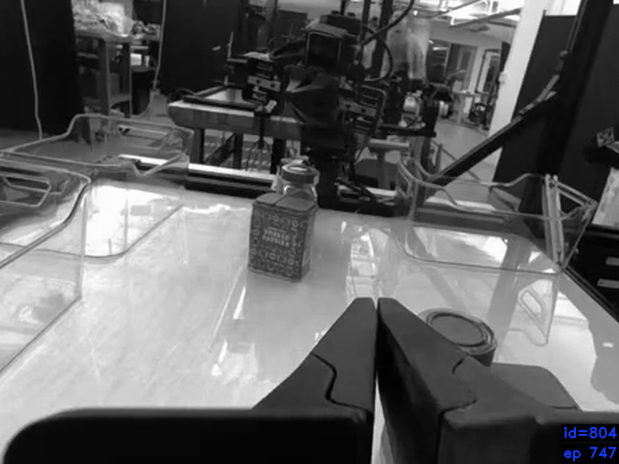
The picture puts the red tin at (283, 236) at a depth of 0.483 metres.
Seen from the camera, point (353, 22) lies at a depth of 0.586 metres.
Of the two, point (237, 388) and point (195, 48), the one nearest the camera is point (237, 388).
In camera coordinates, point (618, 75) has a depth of 2.010 metres.
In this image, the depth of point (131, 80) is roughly 3.929 metres.
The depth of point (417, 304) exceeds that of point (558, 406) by 0.257 metres.
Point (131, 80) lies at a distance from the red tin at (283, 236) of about 3.960 metres.
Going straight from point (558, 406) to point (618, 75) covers 2.359 metres.
